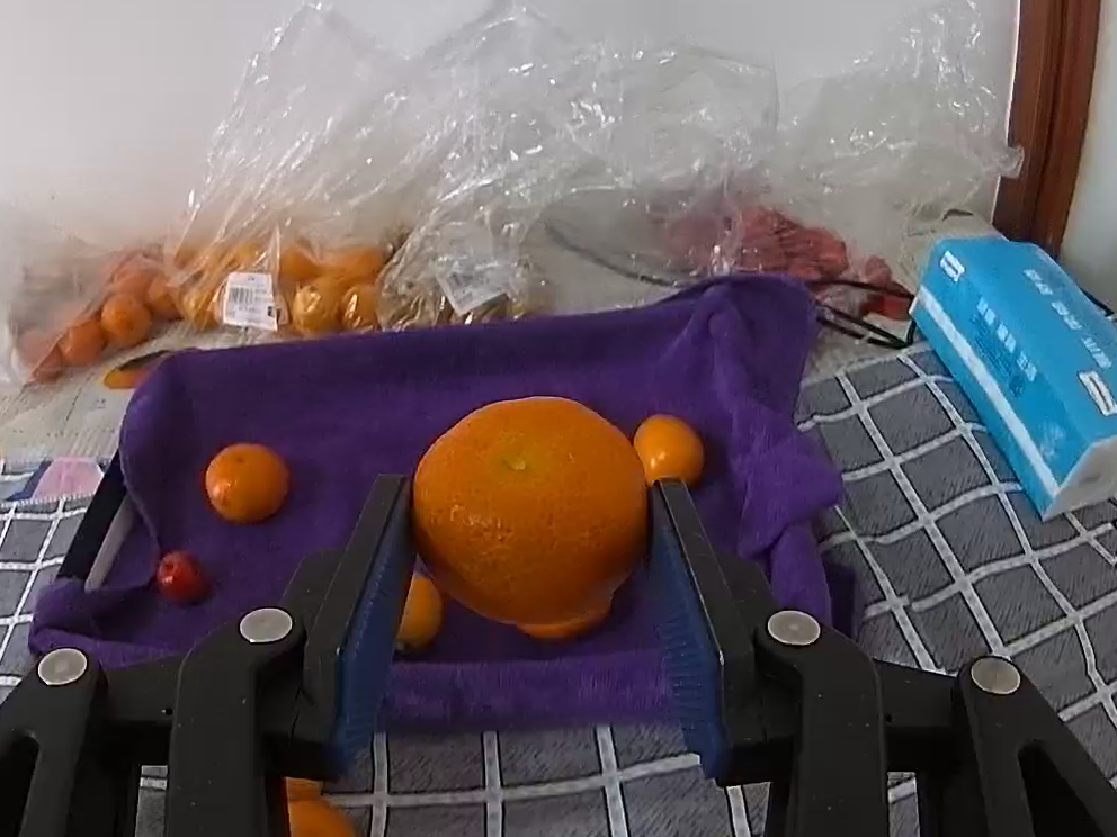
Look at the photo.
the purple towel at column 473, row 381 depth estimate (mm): 379
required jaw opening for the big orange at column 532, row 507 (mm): 39
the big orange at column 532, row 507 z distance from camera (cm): 10
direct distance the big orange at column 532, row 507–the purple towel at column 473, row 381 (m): 0.28
